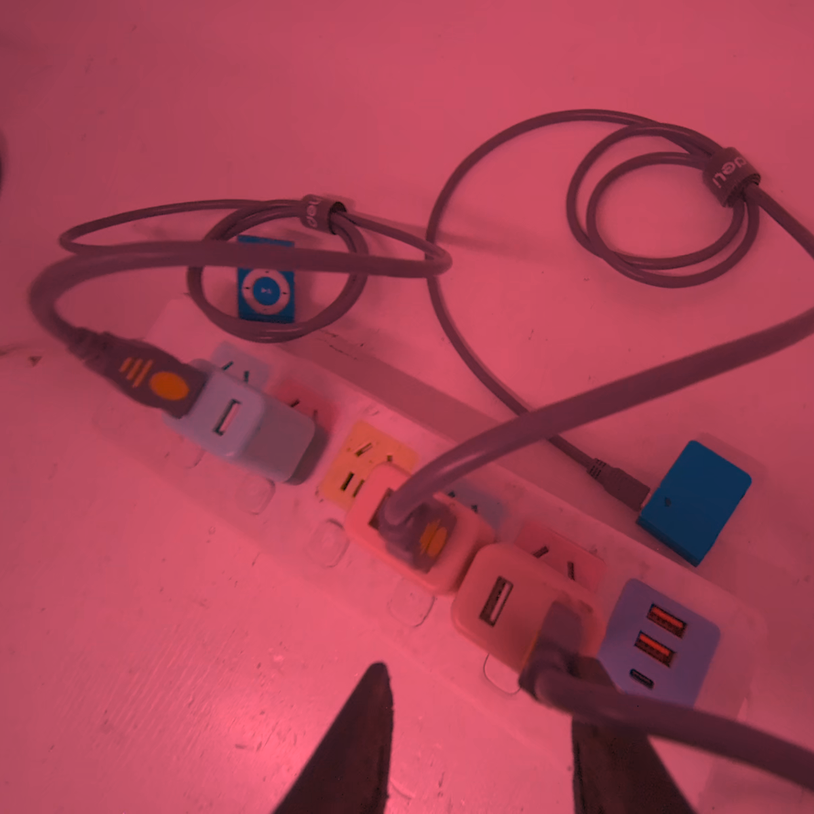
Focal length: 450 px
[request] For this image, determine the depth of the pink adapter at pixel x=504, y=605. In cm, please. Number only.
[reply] 12.4
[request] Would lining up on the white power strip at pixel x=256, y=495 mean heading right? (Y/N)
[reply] N
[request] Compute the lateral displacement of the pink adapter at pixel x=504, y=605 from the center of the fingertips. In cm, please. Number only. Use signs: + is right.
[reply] 0.9
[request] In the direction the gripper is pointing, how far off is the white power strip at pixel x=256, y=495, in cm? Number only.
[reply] 9.7
